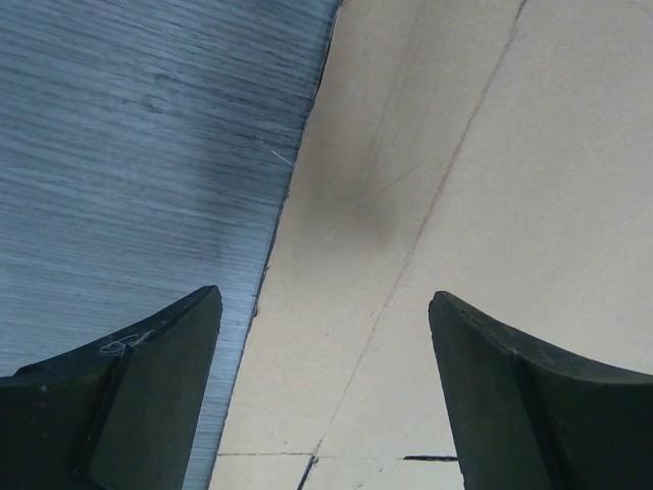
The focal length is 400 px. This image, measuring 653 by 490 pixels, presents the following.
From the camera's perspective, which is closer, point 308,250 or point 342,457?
point 308,250

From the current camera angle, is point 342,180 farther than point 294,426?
No

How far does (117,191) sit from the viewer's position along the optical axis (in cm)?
14.2

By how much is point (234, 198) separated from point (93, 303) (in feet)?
0.251

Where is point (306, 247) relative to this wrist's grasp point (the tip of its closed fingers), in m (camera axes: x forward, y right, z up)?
(0.017, -0.006, 0.017)

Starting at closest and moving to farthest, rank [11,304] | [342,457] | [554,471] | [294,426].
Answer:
[554,471] < [11,304] < [294,426] < [342,457]

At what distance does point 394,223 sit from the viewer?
16.7 centimetres

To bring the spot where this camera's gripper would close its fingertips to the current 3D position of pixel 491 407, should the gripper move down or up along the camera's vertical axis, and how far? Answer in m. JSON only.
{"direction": "down", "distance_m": 0.021}

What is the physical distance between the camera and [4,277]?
0.502 ft

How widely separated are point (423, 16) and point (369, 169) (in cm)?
5.3

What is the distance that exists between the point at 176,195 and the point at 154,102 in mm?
33

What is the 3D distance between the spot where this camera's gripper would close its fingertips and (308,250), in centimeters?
2.4

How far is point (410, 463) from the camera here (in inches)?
10.60

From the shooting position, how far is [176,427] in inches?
4.20

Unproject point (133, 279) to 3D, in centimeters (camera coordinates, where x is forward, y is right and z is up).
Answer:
(16.2, -7.9, -1.3)

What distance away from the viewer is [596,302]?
21.1cm

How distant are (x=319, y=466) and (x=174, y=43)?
0.245 metres

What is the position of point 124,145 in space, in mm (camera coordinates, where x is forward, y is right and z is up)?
(134, -68, 34)

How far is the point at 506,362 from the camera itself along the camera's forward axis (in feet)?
0.278

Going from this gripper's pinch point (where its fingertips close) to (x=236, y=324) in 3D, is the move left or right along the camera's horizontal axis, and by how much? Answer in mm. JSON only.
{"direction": "left", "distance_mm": 39}

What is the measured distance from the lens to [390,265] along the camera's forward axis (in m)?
0.178

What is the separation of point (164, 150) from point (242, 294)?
0.224ft

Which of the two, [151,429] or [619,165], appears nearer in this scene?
[151,429]

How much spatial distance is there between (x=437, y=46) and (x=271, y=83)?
0.185 feet

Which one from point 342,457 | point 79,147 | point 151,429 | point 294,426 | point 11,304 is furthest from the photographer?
point 342,457

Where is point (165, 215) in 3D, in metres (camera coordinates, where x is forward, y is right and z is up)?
(0.150, -0.061, 0.012)

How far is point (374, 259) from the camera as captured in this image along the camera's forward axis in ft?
0.574
